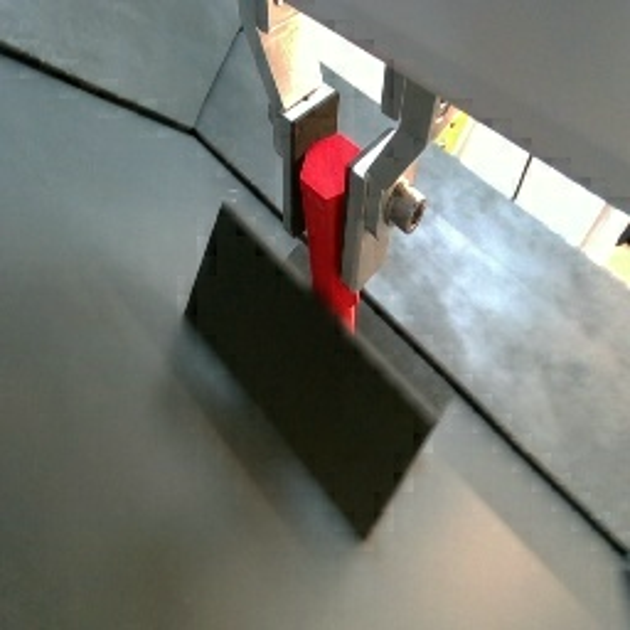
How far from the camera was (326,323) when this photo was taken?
0.157 metres

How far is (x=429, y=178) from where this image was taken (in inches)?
17.95

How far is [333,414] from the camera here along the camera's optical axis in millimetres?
157

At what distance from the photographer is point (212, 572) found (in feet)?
0.362

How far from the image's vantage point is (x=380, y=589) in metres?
0.140

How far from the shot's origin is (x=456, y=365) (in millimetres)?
363

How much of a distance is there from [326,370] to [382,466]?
0.036m

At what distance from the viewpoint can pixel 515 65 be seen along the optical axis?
5.8 cm

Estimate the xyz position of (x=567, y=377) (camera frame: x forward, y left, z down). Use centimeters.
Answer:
(35.2, -24.0, 4.2)

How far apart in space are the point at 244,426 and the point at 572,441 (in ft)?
1.011

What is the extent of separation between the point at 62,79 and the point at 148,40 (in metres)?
0.113

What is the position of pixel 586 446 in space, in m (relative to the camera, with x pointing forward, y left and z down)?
(0.327, -0.240, 0.083)

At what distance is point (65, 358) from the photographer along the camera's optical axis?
0.440 feet

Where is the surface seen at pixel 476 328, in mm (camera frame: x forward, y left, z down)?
(377, -165, 8)

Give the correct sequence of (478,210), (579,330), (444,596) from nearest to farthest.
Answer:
(444,596)
(579,330)
(478,210)

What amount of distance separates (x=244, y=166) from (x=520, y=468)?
0.379m

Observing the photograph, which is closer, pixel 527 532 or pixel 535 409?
pixel 527 532

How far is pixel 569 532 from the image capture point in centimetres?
27.4

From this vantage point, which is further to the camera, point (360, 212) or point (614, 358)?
point (614, 358)

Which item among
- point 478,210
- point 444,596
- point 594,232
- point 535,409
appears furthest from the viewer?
point 594,232

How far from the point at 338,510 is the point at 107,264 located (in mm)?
140

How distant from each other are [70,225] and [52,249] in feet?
0.084

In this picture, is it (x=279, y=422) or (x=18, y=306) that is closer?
(x=18, y=306)
